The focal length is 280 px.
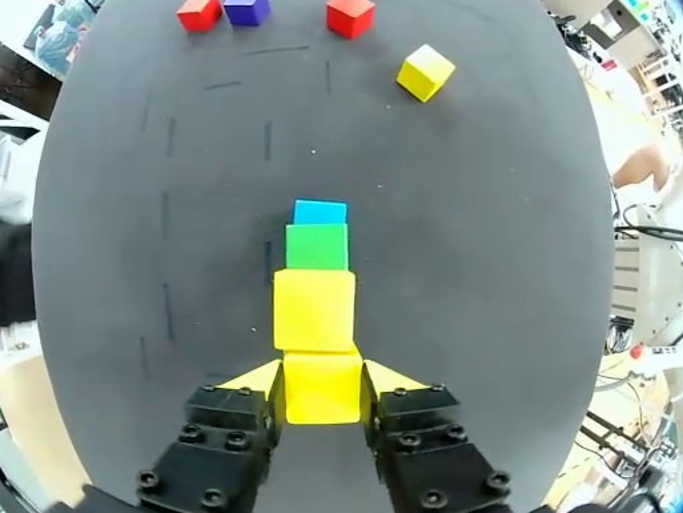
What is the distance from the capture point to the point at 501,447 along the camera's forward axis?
205 millimetres

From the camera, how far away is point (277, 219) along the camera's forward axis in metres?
0.190

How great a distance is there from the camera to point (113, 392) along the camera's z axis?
0.180 meters

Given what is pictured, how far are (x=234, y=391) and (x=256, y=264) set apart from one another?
0.404 ft

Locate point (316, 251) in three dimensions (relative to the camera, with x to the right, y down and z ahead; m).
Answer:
(-0.012, -0.003, 0.132)

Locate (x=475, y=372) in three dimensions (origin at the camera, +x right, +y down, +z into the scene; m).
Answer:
(0.114, 0.096, 0.201)

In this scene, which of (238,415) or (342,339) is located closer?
(238,415)

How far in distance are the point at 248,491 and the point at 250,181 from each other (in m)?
0.185

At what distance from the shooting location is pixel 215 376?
7.40 inches

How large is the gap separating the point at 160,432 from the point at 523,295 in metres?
0.352

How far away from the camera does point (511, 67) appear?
0.665ft

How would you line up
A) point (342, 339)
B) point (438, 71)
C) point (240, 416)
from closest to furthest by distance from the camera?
point (240, 416), point (342, 339), point (438, 71)

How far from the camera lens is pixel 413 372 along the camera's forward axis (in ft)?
0.645

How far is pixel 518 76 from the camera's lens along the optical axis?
0.666 ft

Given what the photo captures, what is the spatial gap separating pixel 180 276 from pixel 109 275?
0.078 m

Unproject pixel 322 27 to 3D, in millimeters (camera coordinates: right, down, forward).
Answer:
(-12, -207, 190)

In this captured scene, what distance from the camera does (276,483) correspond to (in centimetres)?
19.1

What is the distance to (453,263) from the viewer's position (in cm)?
19.8

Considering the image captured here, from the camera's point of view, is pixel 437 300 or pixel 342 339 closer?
pixel 342 339

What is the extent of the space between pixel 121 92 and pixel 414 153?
28.4 centimetres

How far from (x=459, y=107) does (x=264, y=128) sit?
0.162 metres

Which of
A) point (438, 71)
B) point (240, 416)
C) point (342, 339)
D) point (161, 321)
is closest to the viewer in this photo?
point (240, 416)

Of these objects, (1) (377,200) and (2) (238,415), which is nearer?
(2) (238,415)
